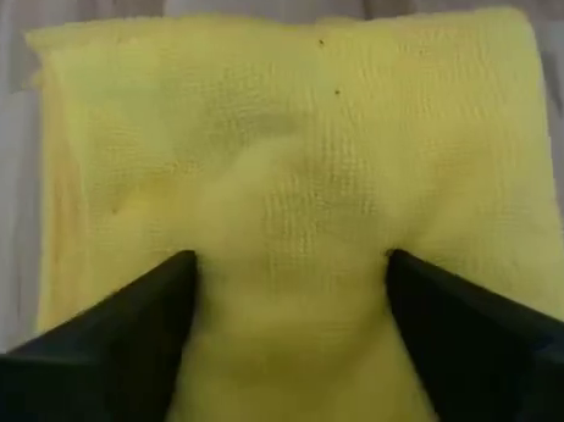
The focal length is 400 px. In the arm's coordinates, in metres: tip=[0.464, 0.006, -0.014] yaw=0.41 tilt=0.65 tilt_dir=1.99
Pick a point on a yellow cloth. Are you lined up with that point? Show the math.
Yellow cloth: pixel (291, 149)
Where the gripper would land if it went straight down: (298, 271)
Offset right in the picture: about -0.003 m
Offset up in the picture: about 0.030 m
Picture right, in the arm's axes = (cos(yaw), sin(yaw)) = (cos(0.41), sin(0.41)) = (0.917, 0.399)
Picture up, in the arm's axes = (-sin(yaw), cos(yaw)) = (-0.399, 0.917)
Move = offset right * picture right + offset up * picture up = -0.003 * (0.917, 0.399) + 0.030 * (-0.399, 0.917) = (-0.015, 0.026) m
Target = tip + move = (0.464, 0.006) + (-0.015, 0.026) = (0.449, 0.032) m
Distance to move = sqrt((-0.015)^2 + 0.026^2) = 0.030 m
Lined up (within 0.02 m)? 0.030 >= 0.02, so no
